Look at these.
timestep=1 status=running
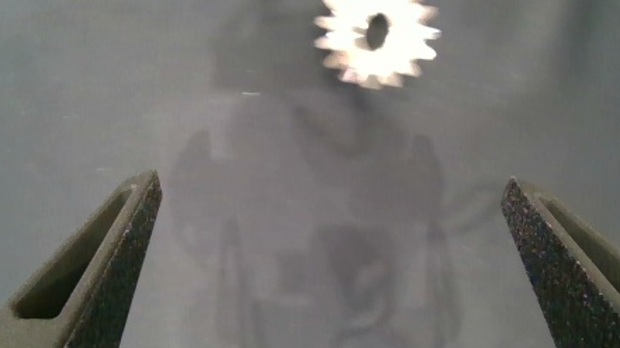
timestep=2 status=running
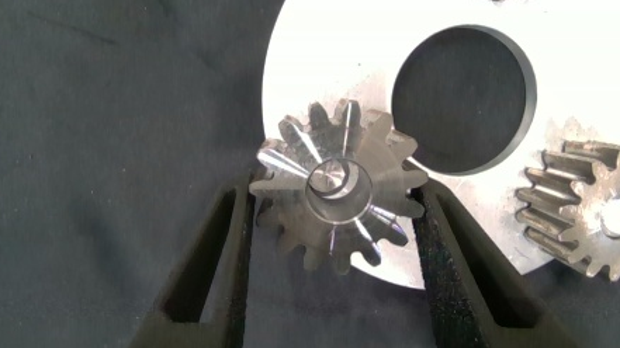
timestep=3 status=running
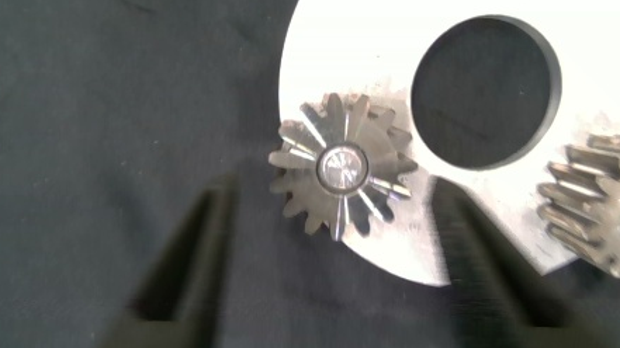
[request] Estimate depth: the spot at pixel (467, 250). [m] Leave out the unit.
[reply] 0.099
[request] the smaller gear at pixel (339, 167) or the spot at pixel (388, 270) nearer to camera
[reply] smaller gear at pixel (339, 167)
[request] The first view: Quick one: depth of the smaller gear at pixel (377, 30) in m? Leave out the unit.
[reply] 0.192
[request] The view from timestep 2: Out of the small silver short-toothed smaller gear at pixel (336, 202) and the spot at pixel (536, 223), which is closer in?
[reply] small silver short-toothed smaller gear at pixel (336, 202)
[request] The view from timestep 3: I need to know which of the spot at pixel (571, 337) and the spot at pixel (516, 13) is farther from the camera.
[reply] spot at pixel (516, 13)
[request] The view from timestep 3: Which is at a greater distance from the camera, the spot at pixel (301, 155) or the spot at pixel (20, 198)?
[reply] spot at pixel (20, 198)
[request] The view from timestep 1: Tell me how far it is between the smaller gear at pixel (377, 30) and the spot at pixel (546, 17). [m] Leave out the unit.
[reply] 0.080
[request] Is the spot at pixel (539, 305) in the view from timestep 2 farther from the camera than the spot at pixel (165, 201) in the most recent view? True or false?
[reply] False.
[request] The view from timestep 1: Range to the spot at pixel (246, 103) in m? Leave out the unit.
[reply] 0.211
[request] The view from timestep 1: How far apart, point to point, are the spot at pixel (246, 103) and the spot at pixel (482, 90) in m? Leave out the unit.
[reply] 0.110
